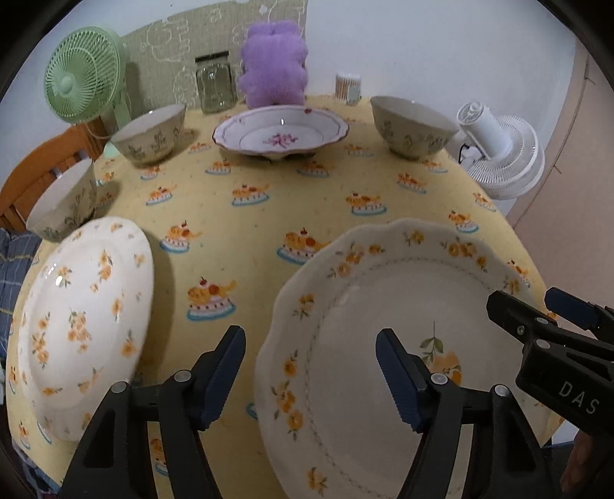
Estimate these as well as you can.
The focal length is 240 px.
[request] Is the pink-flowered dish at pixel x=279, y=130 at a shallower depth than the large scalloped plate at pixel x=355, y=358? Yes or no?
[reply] No
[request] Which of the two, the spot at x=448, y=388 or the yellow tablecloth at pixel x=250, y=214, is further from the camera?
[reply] The yellow tablecloth at pixel x=250, y=214
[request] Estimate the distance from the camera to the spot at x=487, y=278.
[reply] 15 cm
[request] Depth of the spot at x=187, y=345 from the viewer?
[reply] 14 cm
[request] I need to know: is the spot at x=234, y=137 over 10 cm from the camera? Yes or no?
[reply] Yes
